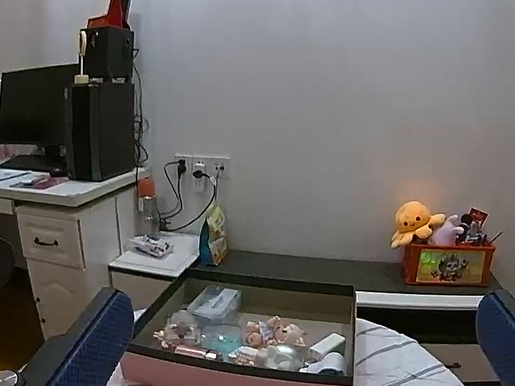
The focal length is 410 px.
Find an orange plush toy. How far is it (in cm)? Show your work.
Pixel: (415, 221)
Endpoints: (390, 245), (428, 208)
Apparent span = √((428 − 390)² + (245 − 208)²) = 53 px
Physical span ≈ 19.2 cm
Depth = focal length × physical span ÷ apparent span = 410 × 19.2 ÷ 53 = 148.5 cm
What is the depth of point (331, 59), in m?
1.531
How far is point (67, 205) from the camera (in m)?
1.185
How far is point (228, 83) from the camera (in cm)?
159.3
